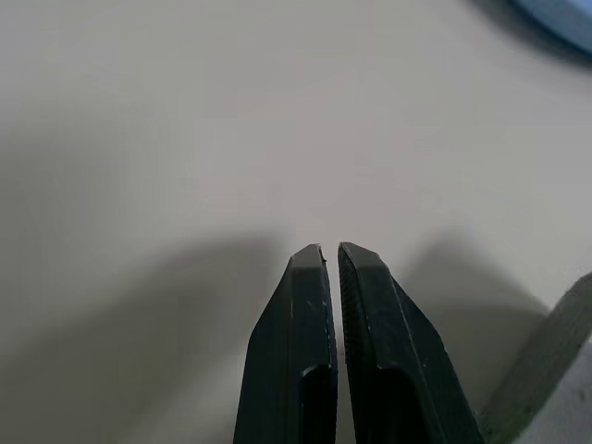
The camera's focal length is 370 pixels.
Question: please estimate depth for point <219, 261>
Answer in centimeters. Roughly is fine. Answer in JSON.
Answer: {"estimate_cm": 12}

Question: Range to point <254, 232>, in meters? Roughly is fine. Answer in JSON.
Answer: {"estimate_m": 0.13}

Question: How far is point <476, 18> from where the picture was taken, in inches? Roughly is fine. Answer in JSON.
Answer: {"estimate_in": 8}

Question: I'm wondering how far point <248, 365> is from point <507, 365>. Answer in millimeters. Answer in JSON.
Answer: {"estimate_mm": 101}

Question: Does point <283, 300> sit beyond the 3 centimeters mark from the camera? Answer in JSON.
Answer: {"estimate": true}

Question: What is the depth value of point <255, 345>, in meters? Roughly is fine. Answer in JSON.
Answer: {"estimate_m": 0.07}

